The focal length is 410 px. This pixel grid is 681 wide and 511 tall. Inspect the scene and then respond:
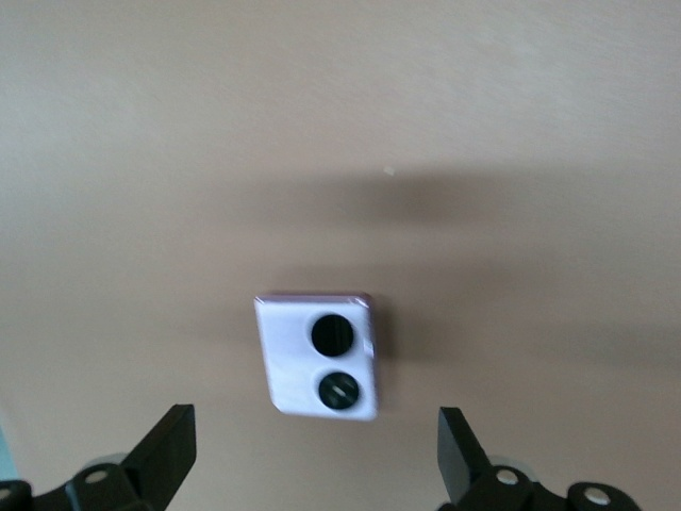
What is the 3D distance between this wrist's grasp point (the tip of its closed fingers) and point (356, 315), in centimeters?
9.5

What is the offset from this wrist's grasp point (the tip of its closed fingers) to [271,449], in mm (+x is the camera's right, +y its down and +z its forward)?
(-46, 86, 156)

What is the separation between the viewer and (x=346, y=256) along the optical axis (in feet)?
0.841

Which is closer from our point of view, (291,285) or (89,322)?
(291,285)

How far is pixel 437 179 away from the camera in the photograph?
0.748ft

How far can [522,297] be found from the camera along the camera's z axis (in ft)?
0.769

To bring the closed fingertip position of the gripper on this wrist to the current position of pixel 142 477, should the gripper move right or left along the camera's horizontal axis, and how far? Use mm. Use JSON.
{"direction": "left", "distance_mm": 46}

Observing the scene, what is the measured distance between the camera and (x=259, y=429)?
31.8 centimetres

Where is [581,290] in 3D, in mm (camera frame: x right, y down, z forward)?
(130, 16, 224)

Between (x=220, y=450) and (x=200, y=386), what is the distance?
2.37 inches

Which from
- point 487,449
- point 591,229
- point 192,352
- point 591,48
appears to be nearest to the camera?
point 591,48

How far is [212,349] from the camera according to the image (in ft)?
1.007

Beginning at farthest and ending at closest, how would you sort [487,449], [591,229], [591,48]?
[487,449] → [591,229] → [591,48]

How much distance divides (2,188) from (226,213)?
19.5cm

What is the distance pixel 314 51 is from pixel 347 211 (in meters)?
0.090

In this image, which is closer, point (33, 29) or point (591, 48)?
point (591, 48)

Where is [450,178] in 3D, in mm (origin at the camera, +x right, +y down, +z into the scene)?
(59, -45, 226)

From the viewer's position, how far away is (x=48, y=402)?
0.379 meters

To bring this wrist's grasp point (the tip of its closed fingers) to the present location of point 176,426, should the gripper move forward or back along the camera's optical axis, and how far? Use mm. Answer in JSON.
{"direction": "back", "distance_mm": 31}

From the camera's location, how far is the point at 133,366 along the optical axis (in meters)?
0.335

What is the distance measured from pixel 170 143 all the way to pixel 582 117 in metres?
0.239

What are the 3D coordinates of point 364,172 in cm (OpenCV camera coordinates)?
(1.2, -5.0, 23.8)

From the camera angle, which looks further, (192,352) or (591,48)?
(192,352)

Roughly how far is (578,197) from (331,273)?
145mm

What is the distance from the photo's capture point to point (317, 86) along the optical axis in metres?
0.231

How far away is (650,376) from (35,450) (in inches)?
20.62

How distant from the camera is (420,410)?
0.900 ft
